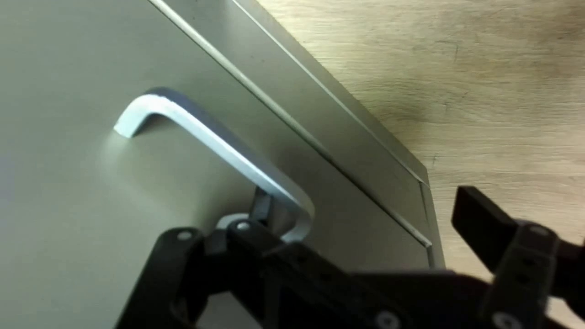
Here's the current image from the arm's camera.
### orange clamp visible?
No

### What is the true 3D distance from the silver metal bar handle at (x=224, y=144) to the spot at pixel (x=520, y=154), in millimeters? Number only.
344

